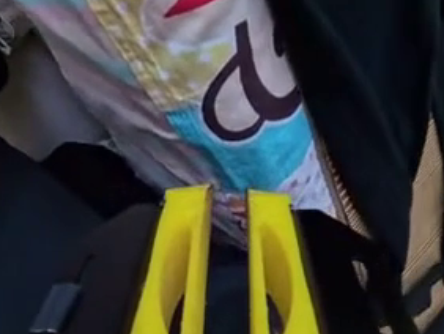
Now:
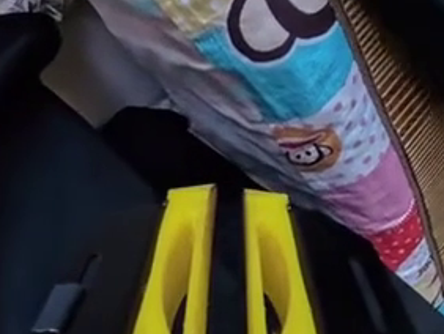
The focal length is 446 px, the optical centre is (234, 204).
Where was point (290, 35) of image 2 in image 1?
[260, 117]
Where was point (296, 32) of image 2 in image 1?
[266, 114]
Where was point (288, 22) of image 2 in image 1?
[260, 105]
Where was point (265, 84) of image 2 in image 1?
[229, 160]
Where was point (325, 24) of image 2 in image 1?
[291, 107]
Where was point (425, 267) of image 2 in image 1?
hidden
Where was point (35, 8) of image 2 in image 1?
out of view
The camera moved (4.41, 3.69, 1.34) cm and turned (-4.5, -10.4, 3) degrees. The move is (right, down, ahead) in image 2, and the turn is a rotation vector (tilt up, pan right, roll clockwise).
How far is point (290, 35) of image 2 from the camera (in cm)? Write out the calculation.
Same point in image 1: (260, 117)
Lens distortion: too large to triangulate
Depth by eye: about 40.2 cm
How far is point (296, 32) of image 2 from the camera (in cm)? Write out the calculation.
Same point in image 1: (266, 114)
Lens distortion: too large to triangulate
Depth by eye: about 40.3 cm
